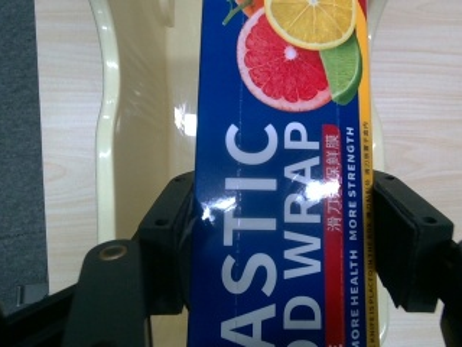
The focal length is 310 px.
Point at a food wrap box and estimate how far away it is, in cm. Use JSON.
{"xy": [283, 285], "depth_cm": 8.4}
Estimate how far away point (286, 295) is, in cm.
8.4
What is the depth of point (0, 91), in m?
0.893
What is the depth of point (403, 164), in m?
0.362
